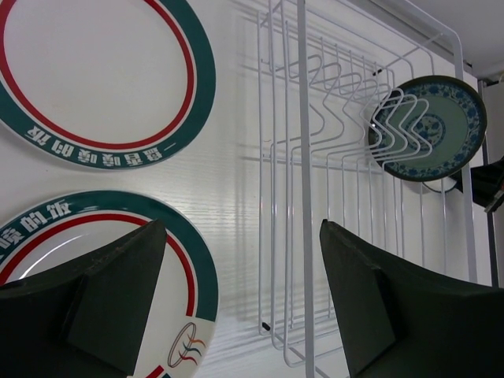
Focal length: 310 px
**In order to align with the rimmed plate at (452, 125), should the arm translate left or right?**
right

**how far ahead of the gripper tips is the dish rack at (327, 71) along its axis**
333 millimeters

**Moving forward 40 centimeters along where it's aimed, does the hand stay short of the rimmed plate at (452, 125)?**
no

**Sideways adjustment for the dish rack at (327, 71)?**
right by 115 millimeters

